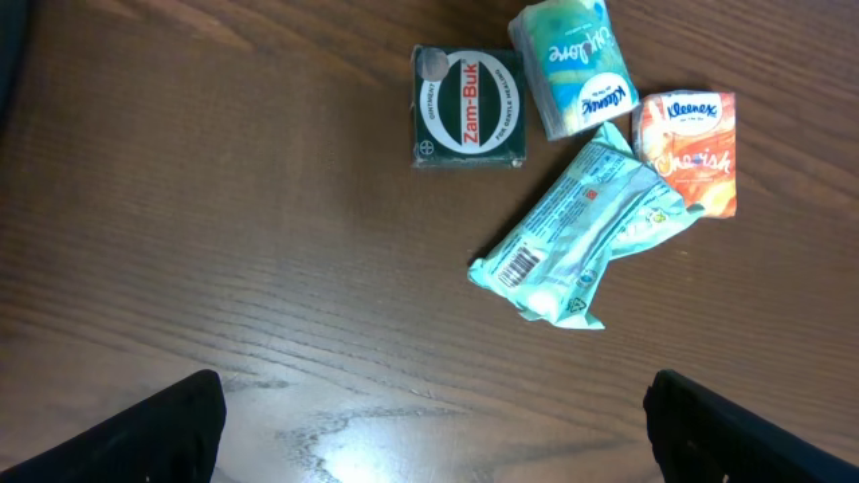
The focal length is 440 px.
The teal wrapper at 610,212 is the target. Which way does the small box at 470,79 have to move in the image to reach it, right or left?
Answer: Right.
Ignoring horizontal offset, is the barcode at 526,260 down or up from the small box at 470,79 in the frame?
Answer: Down.
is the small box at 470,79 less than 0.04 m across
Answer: No.
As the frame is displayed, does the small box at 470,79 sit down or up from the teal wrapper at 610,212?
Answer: Up.
